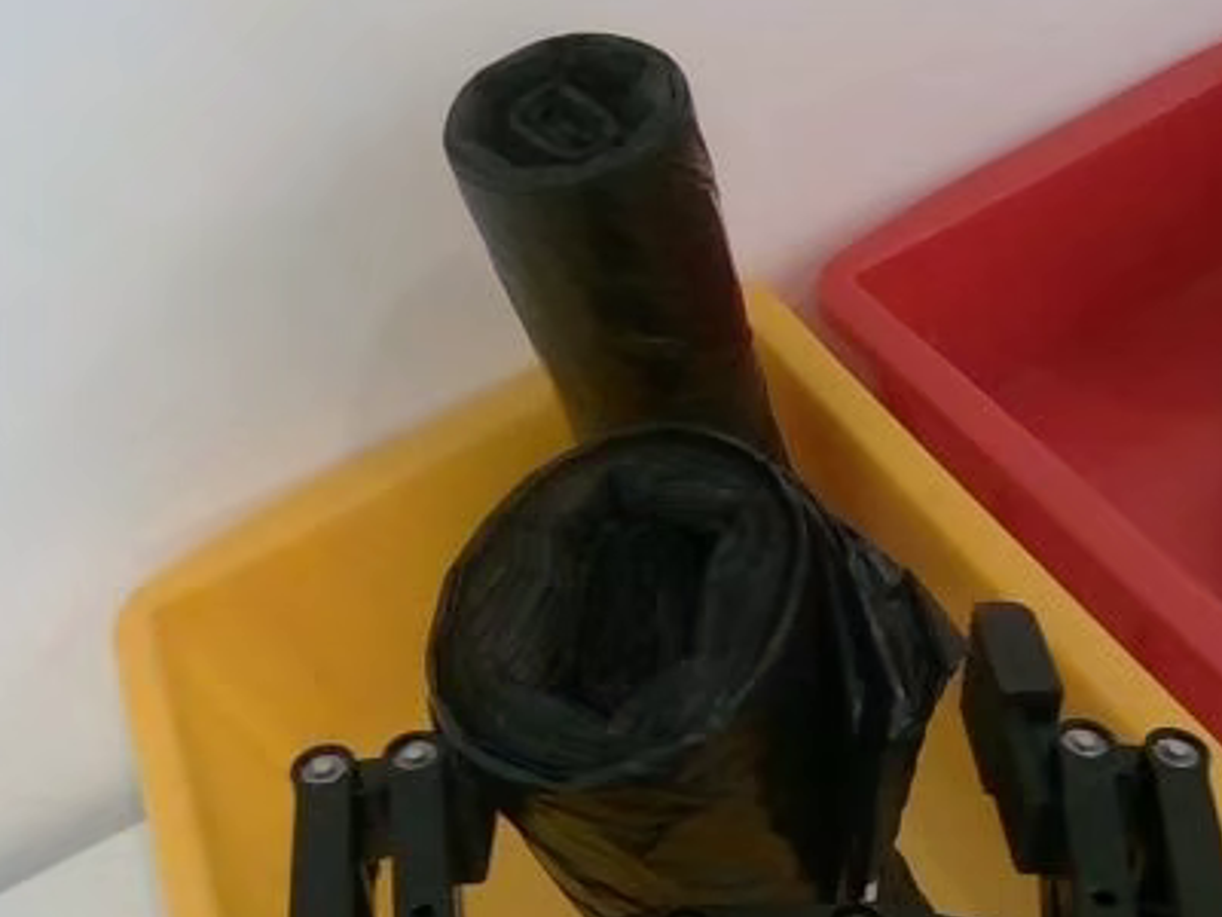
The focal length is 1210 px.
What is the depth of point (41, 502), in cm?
27.1
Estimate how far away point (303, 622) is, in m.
0.29
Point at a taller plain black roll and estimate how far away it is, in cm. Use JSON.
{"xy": [578, 163], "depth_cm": 19.2}
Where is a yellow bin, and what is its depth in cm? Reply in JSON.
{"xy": [273, 643], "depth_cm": 29.3}
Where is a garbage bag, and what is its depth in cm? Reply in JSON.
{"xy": [688, 677], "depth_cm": 13.3}
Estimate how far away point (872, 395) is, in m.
0.27
